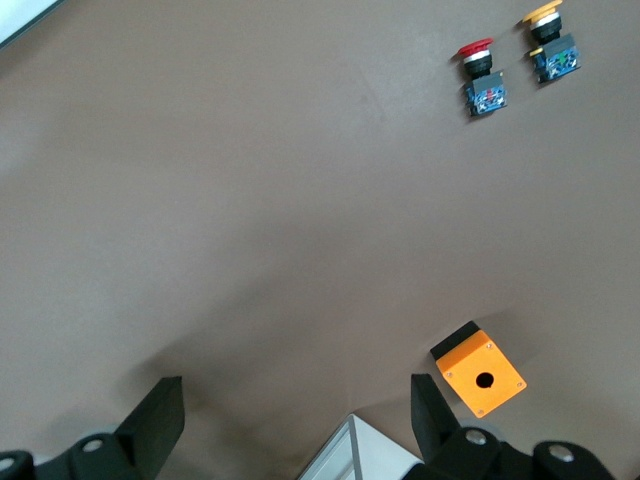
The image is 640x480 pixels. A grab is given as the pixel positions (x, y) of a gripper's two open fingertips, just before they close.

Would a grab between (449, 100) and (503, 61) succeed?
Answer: Yes

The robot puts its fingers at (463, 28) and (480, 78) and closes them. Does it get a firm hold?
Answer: No

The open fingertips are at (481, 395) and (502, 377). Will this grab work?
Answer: No

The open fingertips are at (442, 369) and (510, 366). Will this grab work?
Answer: No

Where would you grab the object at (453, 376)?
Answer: [[446, 387], [505, 346]]

